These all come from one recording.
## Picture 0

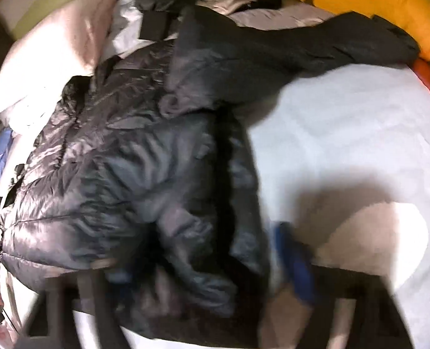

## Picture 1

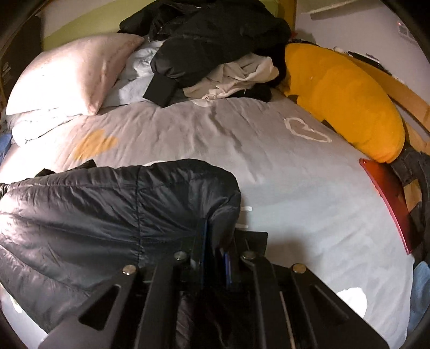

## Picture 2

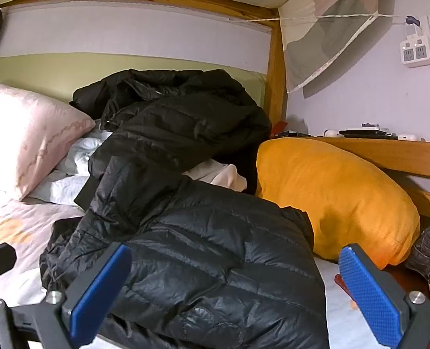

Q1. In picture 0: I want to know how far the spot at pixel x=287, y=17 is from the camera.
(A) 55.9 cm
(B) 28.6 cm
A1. B

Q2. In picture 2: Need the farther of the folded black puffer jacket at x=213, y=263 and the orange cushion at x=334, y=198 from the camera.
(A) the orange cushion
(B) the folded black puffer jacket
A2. A

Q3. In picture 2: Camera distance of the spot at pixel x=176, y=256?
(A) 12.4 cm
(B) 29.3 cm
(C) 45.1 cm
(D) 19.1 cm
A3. D

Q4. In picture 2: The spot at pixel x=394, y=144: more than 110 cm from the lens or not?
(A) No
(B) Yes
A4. A

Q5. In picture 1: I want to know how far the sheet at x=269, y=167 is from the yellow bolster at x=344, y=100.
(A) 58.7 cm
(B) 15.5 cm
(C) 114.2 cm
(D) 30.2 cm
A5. D

